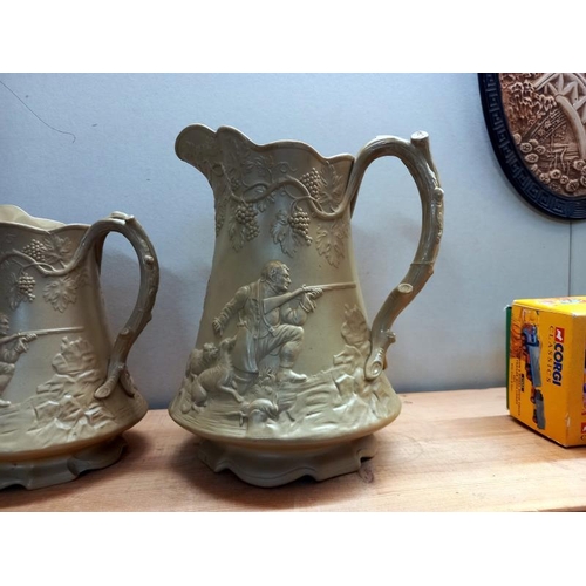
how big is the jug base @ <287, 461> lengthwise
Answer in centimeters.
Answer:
11.3 centimeters
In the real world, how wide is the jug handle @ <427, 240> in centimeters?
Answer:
6.4 centimeters
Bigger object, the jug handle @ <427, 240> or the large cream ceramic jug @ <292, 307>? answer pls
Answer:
The large cream ceramic jug
